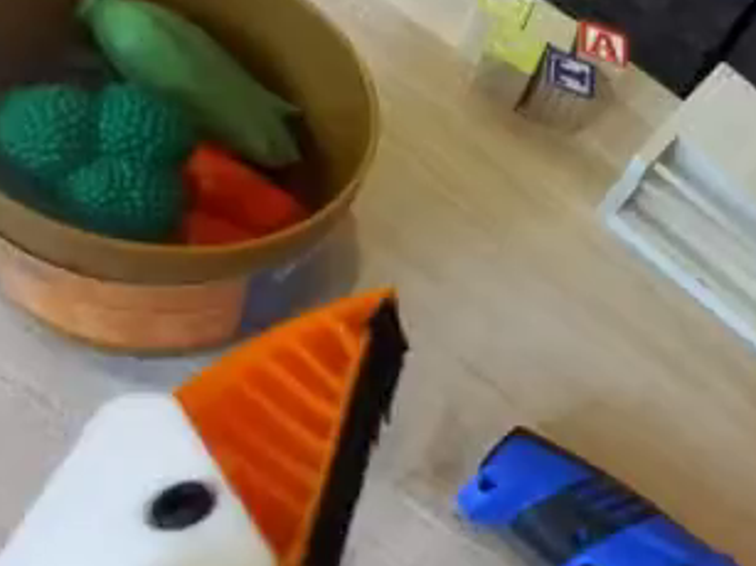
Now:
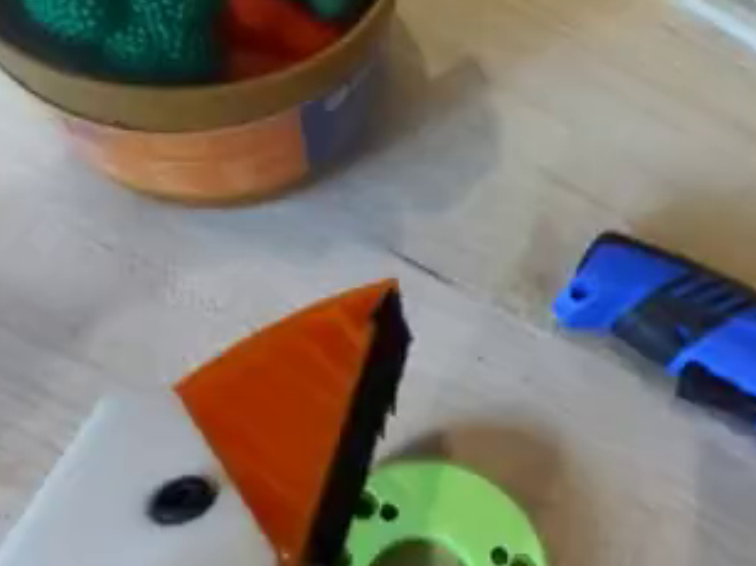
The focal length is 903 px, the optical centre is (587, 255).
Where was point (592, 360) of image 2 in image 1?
[486, 557]
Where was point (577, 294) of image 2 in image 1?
[484, 484]
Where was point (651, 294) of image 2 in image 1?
[553, 493]
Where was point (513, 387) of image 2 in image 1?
out of view
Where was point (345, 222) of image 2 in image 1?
hidden
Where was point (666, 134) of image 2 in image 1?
[577, 340]
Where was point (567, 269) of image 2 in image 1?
[473, 461]
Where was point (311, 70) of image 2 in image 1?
[275, 242]
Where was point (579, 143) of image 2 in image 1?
[496, 338]
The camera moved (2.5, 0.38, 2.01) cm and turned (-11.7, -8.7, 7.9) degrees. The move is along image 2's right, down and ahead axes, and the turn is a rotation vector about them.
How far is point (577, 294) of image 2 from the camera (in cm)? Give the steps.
Match in image 1: (484, 484)
Lens distortion: small
Corrected for the turn = (484, 484) rotated by (11.7, 8.7, -7.9) degrees = (641, 297)
Disparity in x = 641 - 577 = 64 px
Pixels from centre = 641 - 587 = 54 px
Depth = (focal length · move right - pixels from centre · move ahead) / disparity = (903 · 2.5 - 54 · 2.01) / 64 = (2257.5 - 108.54) / 64 = 2148.96 / 64 = 33.6 cm
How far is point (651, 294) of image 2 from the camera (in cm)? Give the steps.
Match in image 1: (553, 493)
Lens distortion: small
Corrected for the turn = (553, 493) rotated by (11.7, 8.7, -7.9) degrees = (709, 298)
Disparity in x = 709 - 651 = 58 px
Pixels from centre = 709 - 587 = 122 px
Depth = (focal length · move right - pixels from centre · move ahead) / disparity = (903 · 2.5 - 122 · 2.01) / 58 = (2257.5 - 245.22) / 58 = 2012.28 / 58 = 34.7 cm
